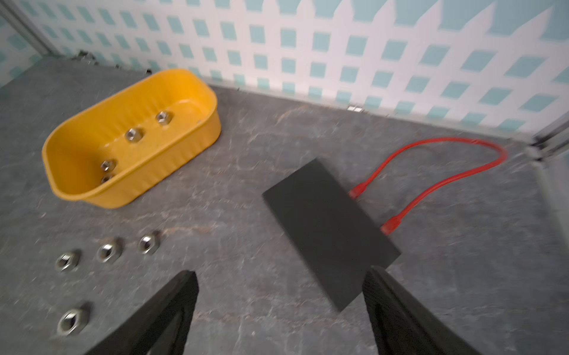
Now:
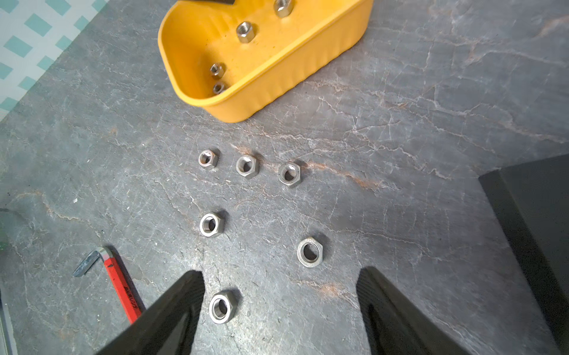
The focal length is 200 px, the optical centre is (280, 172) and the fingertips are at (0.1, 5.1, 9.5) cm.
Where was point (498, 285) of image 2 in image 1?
[283, 257]
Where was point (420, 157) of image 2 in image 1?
[234, 200]
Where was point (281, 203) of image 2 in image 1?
[144, 270]
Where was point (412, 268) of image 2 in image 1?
[239, 272]
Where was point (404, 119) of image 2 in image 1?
[222, 180]
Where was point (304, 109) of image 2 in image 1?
[157, 192]
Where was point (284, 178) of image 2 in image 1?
[144, 249]
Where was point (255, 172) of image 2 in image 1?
[116, 255]
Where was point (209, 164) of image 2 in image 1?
[68, 265]
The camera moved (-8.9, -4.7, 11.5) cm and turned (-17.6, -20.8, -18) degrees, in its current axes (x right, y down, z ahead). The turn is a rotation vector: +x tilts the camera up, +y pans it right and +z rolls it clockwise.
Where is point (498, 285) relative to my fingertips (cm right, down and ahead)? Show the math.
In image 1: (283, 257)
Lens distortion: small
Corrected for the turn = (283, 257) rotated by (17.6, 20.8, 18) degrees = (338, 202)
Disparity in x = 338 - 498 = -160 px
Pixels from centre = 338 - 280 = 58 px
Depth = (focal length × move right - pixels from centre × move ahead) / disparity = (200 × (-8.9) - 58 × 11.5) / (-160) = (-1780 - 667) / (-160) = -2447 / (-160) = 15.3 cm
Right of the camera ≈ 16.8 cm
Down from the camera ≈ 8.1 cm
Offset = (right, down, depth) - fingertips = (16.8, 8.1, 15.3) - (0.1, 5.1, 9.5) = (16.7, 3.0, 5.8) cm
Would the fingertips close on that exact spot? no
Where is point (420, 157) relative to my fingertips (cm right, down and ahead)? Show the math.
In image 1: (234, 200)
Lens distortion: small
Corrected for the turn = (234, 200) rotated by (17.6, 20.8, 18) degrees = (310, 134)
Disparity in x = 310 - 420 = -110 px
Pixels from centre = 310 - 280 = 30 px
Depth = (focal length × move right - pixels from centre × move ahead) / disparity = (200 × (-8.9) - 30 × 11.5) / (-110) = (-1780 - 345) / (-110) = -2125 / (-110) = 19.3 cm
Right of the camera = (x - centre x) × depth / focal length = (420 - 280) × 19.3 / 200 = 13.5 cm
Down from the camera = (y - centre y) × depth / focal length = (157 - 172) × 19.3 / 200 = -1.4 cm
Offset = (right, down, depth) - fingertips = (13.5, -1.4, 19.3) - (0.1, 5.1, 9.5) = (13.4, -6.5, 9.8) cm
Would the fingertips close on that exact spot? no
